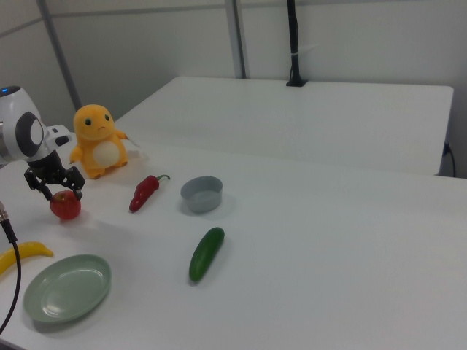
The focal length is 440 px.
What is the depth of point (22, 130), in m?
0.958
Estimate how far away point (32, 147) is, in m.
0.981
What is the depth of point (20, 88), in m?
1.016
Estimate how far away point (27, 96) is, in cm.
102.8
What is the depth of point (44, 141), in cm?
108.2
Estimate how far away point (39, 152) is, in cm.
108.4
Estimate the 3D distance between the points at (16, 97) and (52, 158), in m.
0.190
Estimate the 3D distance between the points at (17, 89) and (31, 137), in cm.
12.7
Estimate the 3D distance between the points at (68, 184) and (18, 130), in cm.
25.8
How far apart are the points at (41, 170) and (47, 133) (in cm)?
9.9
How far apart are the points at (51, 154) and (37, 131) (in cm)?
12.9
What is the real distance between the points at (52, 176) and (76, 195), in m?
0.083
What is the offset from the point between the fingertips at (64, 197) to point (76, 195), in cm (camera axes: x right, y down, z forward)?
4.5, -0.7, -2.9
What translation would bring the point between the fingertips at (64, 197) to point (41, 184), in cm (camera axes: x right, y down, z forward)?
-4.1, -3.8, -5.2
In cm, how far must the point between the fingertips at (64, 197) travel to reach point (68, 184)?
7.6
